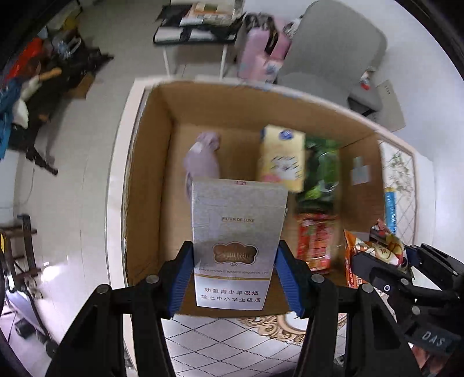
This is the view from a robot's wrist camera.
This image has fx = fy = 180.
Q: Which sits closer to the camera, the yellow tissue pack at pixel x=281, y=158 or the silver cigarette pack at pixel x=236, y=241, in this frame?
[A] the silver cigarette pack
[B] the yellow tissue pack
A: A
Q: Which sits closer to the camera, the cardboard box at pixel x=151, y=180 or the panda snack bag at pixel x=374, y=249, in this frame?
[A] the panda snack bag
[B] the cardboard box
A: A
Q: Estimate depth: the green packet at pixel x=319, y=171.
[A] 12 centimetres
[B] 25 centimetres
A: B
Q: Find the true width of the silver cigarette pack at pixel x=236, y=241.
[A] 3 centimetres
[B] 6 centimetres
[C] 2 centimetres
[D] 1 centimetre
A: B
